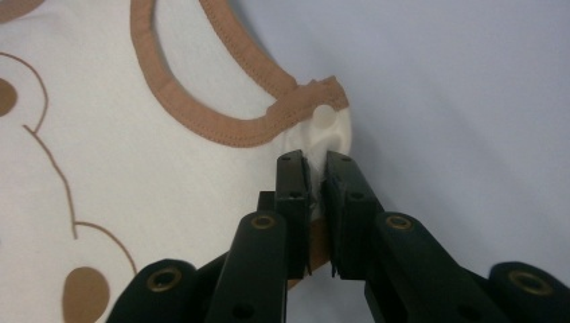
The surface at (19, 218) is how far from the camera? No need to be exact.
around 0.14 metres
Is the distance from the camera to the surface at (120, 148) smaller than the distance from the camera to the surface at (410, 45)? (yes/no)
yes
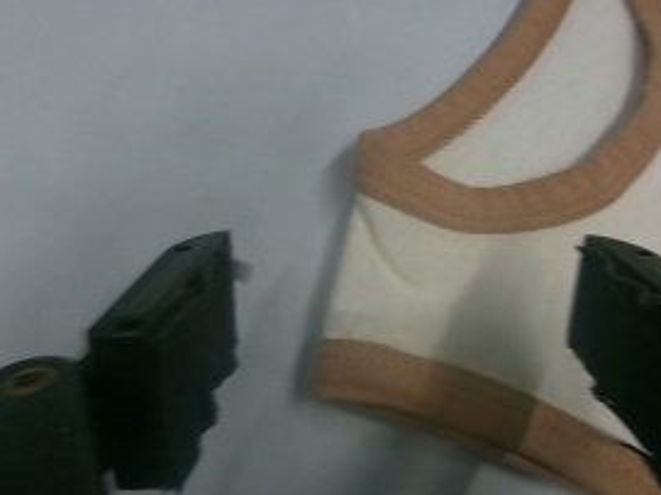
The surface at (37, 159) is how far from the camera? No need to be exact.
around 0.13 metres
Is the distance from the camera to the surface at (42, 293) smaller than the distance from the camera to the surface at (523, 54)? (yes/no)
yes
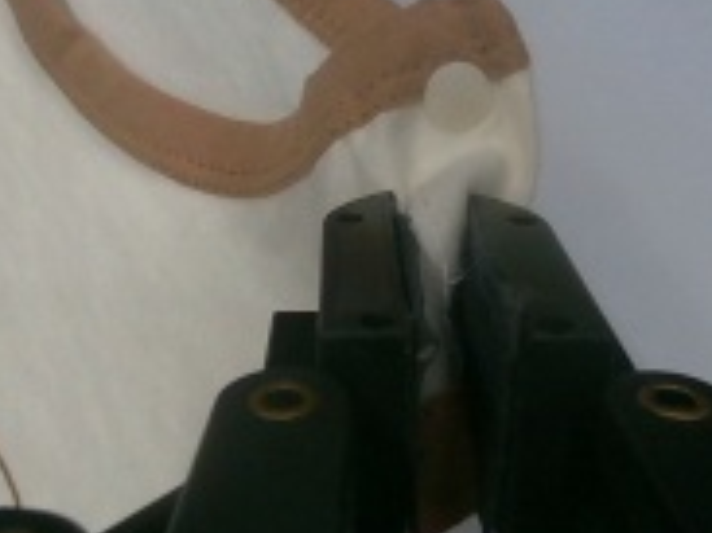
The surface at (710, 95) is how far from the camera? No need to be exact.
around 0.27 metres
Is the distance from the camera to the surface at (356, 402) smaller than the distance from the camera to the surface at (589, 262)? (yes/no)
yes
